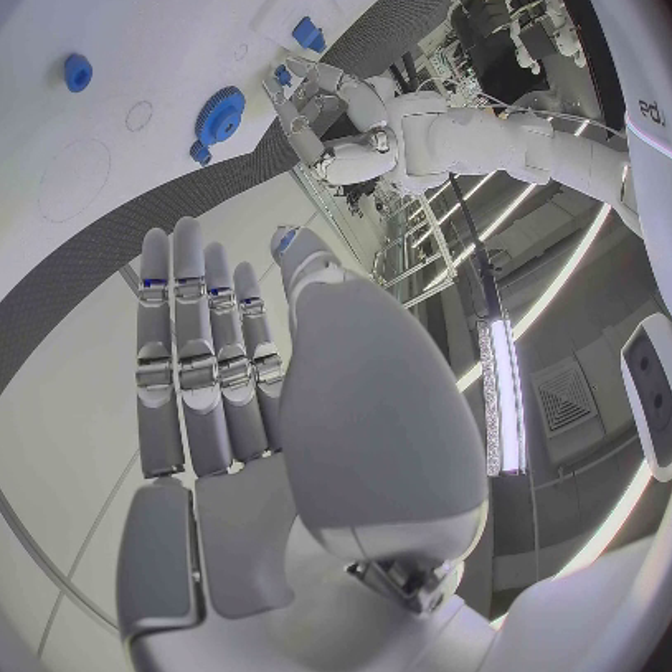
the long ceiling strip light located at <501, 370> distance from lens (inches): 21
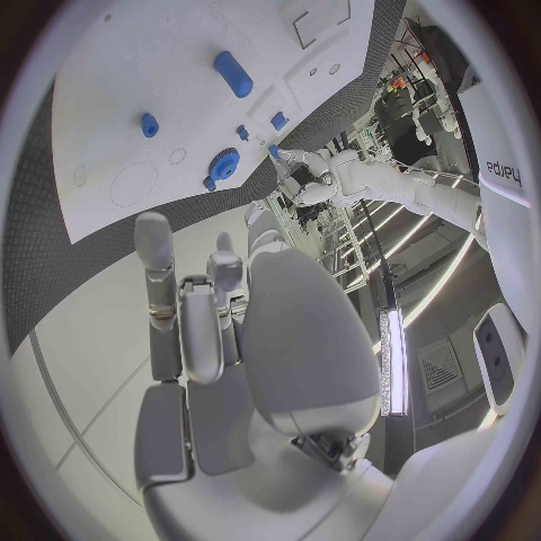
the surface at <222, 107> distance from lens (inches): 6
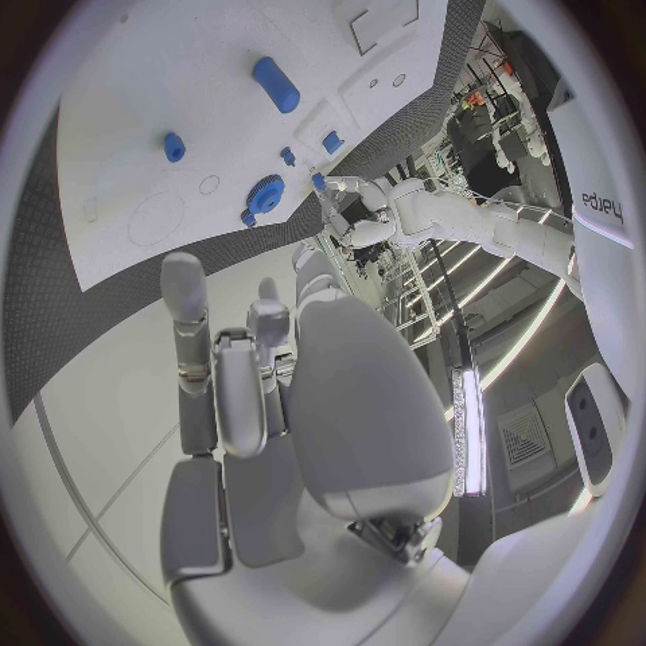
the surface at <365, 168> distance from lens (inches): 17
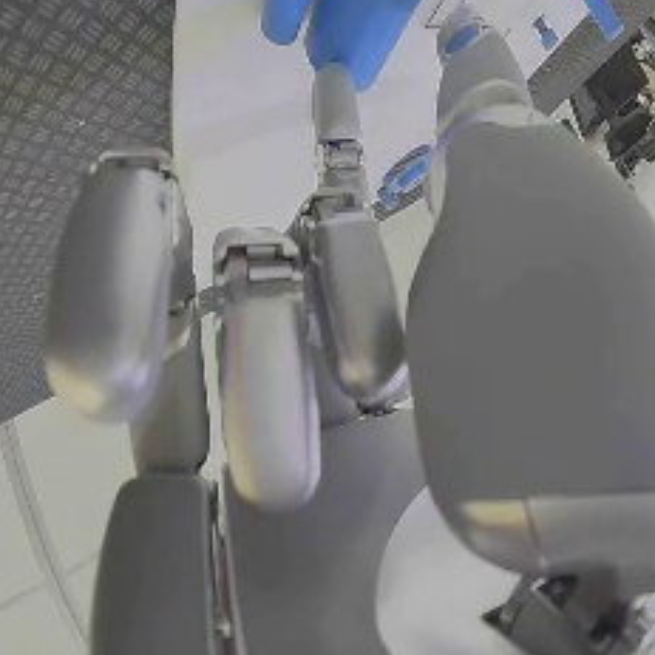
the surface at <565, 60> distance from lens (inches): 14
